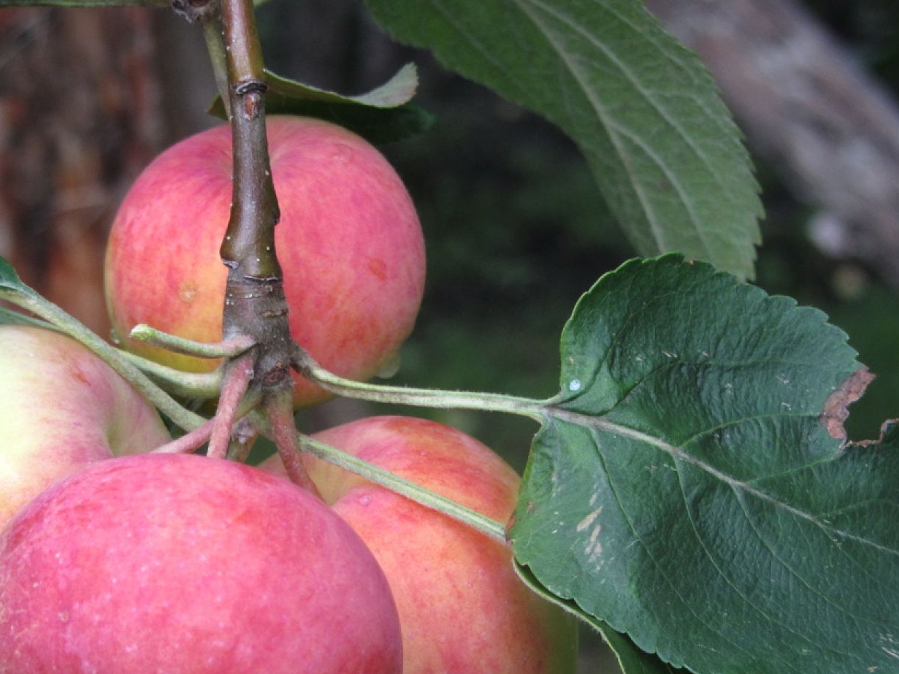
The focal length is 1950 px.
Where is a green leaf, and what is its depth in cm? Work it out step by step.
Position in the image: (351, 109)
Endpoints: (215, 98), (430, 115)
Apparent span = sqrt((430 - 215)^2 + (115 - 98)^2) = 216 px
Real span: about 4.0 cm
Distance from the camera = focal length * real span / apparent span = 1950 * 4.0 / 216 = 36.1 cm
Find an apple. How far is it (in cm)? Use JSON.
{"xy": [179, 659], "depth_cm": 27.0}
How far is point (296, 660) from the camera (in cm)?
27.3
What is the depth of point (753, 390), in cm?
31.1
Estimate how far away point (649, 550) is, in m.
0.300
